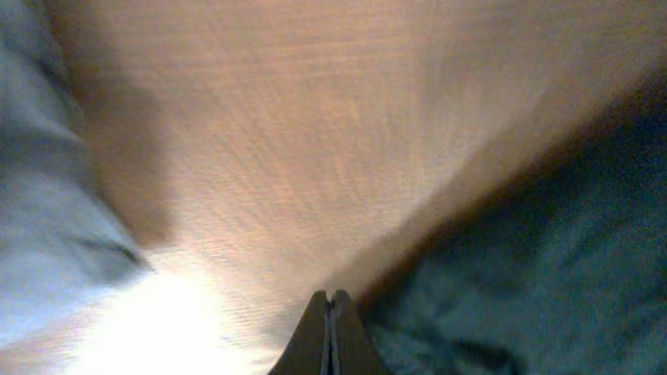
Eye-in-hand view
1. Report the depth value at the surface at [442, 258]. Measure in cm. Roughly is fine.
18 centimetres.
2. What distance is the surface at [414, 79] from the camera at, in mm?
155 millimetres.
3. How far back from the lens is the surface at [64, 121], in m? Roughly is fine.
0.14 metres.
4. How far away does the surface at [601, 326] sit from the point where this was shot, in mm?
191 millimetres.
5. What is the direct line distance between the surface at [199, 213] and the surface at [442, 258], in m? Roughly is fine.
0.13 metres.
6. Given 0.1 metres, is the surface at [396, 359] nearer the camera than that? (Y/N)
N.
